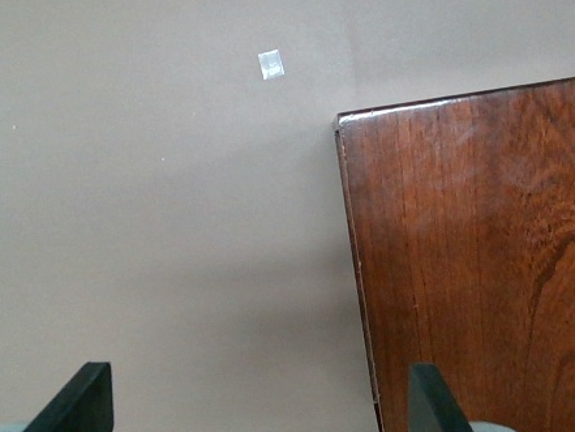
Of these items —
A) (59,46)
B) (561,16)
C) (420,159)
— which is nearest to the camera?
(420,159)

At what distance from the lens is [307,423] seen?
624 millimetres

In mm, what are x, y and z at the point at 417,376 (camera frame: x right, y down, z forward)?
(37, 45, 146)

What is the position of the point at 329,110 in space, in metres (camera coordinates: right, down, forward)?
(0.047, -0.120, 0.567)

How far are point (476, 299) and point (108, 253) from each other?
1.384 ft

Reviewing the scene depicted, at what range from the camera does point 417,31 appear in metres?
0.548

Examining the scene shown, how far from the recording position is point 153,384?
2.062 ft

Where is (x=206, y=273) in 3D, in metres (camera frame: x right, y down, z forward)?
(-0.095, 0.067, 0.604)

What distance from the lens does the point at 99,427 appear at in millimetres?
148

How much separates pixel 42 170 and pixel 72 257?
110mm

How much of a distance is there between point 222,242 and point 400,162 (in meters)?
0.288

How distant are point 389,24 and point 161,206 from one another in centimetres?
33.4

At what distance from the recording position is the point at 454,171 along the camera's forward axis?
366 millimetres

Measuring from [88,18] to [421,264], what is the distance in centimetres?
46.2

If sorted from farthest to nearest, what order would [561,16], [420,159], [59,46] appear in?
[59,46]
[561,16]
[420,159]

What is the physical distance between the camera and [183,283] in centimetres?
60.7

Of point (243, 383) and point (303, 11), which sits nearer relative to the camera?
point (303, 11)

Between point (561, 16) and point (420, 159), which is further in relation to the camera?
point (561, 16)

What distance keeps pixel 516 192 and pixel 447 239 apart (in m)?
0.060

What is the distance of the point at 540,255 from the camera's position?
0.372 m

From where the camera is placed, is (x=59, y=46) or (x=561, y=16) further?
(x=59, y=46)

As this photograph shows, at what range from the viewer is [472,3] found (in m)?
0.540

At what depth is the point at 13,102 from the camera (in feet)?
1.927
